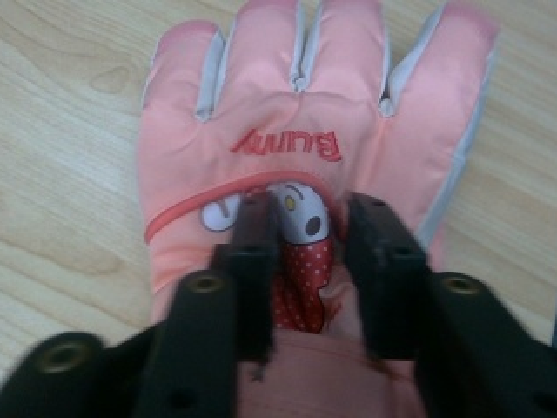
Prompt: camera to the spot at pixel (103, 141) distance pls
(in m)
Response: around 0.134 m

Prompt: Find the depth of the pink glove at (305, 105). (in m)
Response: around 0.098 m

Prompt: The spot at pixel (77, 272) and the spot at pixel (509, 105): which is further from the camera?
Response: the spot at pixel (509, 105)

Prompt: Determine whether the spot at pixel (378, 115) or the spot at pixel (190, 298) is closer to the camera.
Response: the spot at pixel (190, 298)

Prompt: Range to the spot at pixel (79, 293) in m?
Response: around 0.114 m

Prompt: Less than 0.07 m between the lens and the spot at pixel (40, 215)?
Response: no

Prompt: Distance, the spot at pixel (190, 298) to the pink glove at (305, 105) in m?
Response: around 0.058 m

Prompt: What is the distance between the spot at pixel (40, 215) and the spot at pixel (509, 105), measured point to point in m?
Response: around 0.197 m

